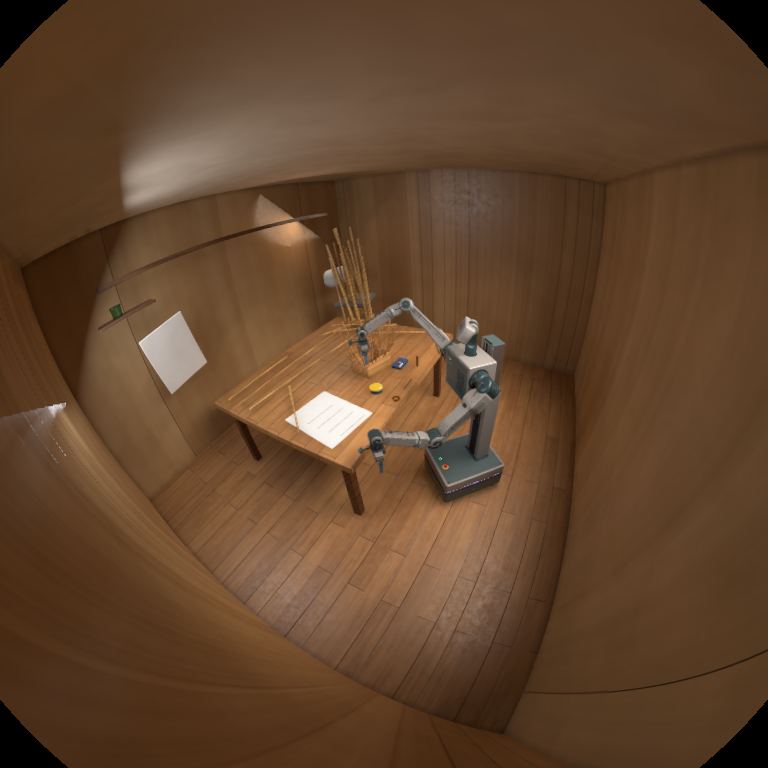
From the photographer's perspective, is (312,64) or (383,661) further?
(383,661)

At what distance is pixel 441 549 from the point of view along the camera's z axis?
73.83 inches

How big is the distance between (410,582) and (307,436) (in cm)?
120.7

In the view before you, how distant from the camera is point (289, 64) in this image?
0.37m

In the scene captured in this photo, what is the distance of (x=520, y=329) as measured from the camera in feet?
11.59

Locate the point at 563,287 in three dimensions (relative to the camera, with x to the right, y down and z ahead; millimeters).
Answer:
(2108, -1133, 2958)

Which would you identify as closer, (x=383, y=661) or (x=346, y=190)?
(x=383, y=661)

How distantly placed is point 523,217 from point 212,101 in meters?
3.28

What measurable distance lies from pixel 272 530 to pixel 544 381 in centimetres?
339.2

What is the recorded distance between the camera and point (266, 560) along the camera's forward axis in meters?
1.84

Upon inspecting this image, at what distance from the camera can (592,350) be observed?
258.9 centimetres

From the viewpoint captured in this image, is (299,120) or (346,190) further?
(346,190)

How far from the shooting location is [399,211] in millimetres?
3432

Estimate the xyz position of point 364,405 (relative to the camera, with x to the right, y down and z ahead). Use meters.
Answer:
(-0.138, 0.152, 2.111)

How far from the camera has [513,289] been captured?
10.839 feet

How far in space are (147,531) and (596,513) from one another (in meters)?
2.44

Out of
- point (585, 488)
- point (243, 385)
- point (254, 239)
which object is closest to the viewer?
point (585, 488)

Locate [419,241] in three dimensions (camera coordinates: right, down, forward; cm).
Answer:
(45.8, -184.0, 355.3)

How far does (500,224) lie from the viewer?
2942 mm

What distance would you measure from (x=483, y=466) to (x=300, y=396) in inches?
59.40

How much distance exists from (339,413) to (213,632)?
160.2 cm

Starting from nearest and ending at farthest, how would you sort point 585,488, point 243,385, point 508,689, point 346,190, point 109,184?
point 109,184
point 508,689
point 585,488
point 243,385
point 346,190

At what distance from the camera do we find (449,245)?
11.144ft
